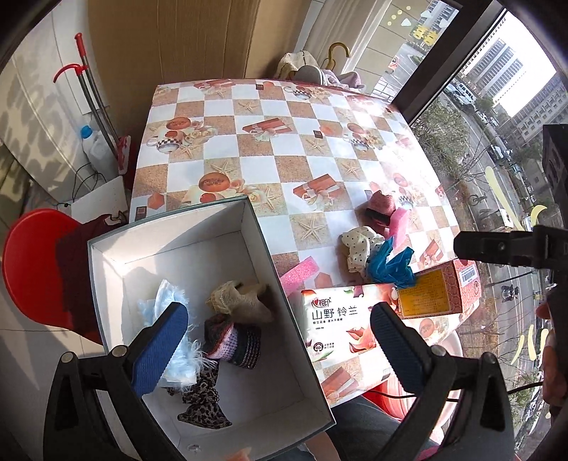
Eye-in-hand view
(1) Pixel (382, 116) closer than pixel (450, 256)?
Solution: No
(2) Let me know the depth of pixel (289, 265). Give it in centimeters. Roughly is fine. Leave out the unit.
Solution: 33
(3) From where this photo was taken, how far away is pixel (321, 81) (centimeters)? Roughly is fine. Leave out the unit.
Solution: 53
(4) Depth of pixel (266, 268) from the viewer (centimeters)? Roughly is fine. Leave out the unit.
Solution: 25
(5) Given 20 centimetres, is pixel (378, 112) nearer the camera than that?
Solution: No
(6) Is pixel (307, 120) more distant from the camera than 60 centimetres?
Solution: No
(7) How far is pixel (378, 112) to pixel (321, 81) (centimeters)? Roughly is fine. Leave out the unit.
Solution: 21
